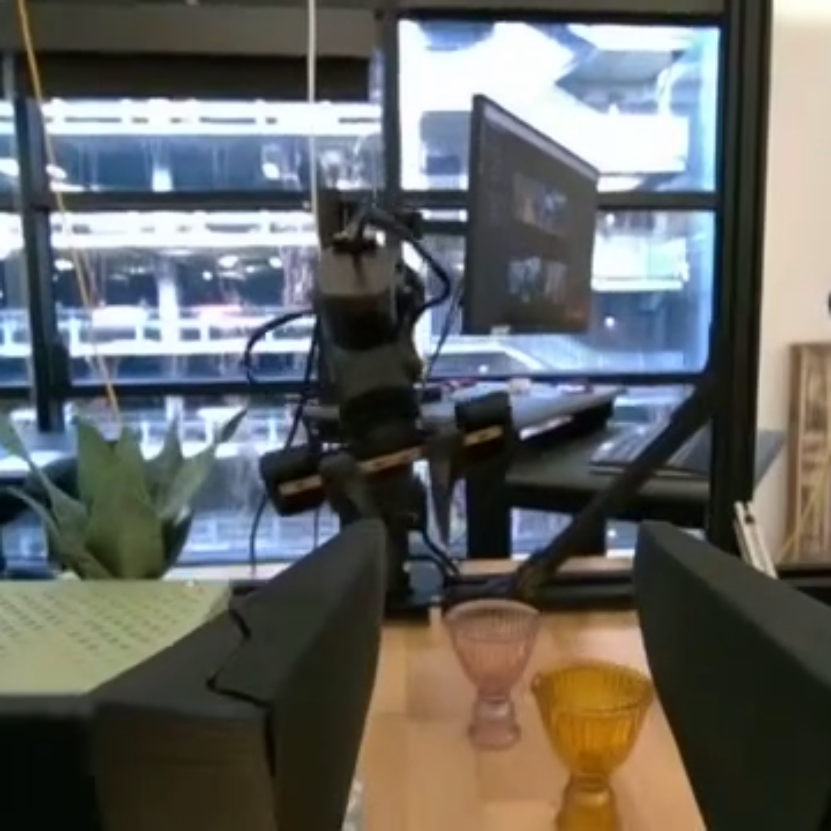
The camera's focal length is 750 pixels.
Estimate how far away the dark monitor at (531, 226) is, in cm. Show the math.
True size ≈ 35.2 cm
Edges: (526, 331), (536, 131)
Size in the image = √((536 - 526)² + (331 - 131)²) = 200 px
Distance from the camera = focal length × true size / size in the image = 750 × 35.2 / 200 = 132.0 cm
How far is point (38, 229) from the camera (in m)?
3.128
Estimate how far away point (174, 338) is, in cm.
324.8
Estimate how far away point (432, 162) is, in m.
3.263
